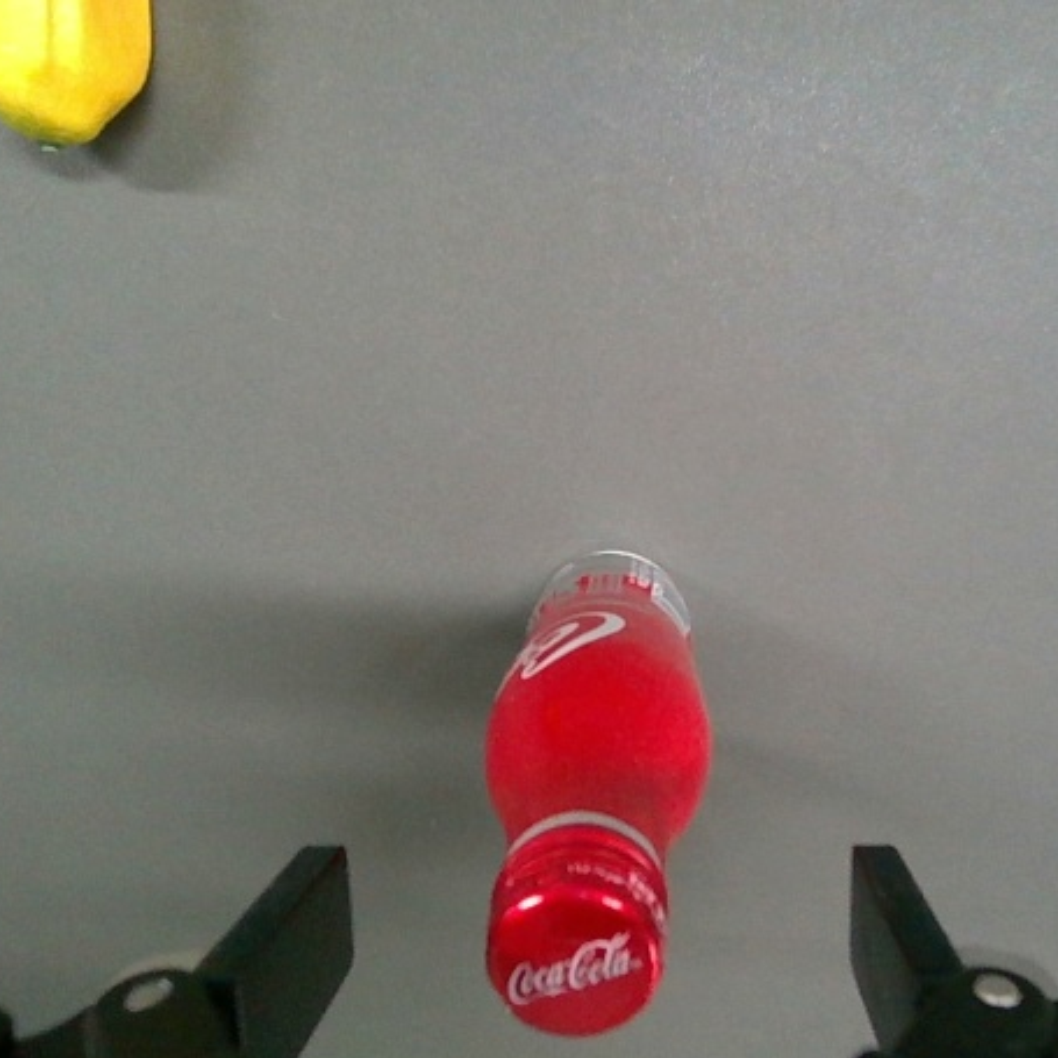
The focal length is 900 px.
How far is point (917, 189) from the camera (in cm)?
28.3
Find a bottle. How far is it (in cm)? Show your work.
Position in the image: (601, 738)
Edge pixels: (491, 794), (701, 794)
Apparent size = 701 - 491 = 210 px
Actual size ~ 4.0 cm
Distance from the camera = focal length * actual size / apparent size = 900 * 4.0 / 210 = 17.1 cm
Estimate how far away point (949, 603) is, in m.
0.311
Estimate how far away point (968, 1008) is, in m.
0.093
